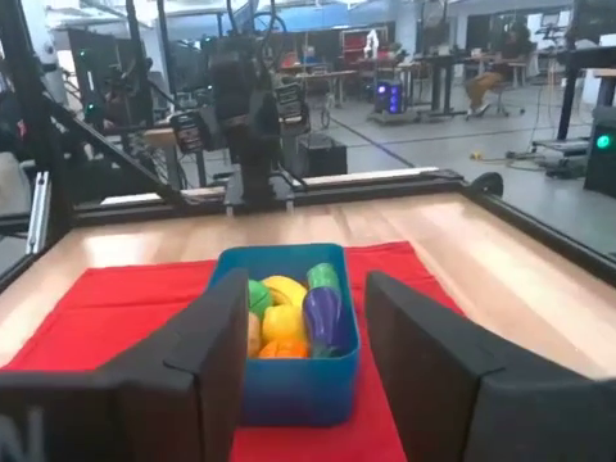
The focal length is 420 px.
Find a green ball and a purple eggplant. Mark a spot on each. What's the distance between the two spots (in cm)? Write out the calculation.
Green ball: at (259, 294), depth: about 39.5 cm
Purple eggplant: at (322, 300), depth: about 33.8 cm
Difference across the image: about 5.2 cm
Depth difference = 39.5 - 33.8 = 5.7 cm
Distance = sqrt(difference across the image^2 + depth difference^2) = sqrt(5.2^2 + 5.7^2) = 7.7 cm
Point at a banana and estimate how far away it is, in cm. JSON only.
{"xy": [288, 293], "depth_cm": 40.8}
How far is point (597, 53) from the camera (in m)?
3.275
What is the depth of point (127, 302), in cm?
48.7
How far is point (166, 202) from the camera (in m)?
0.772
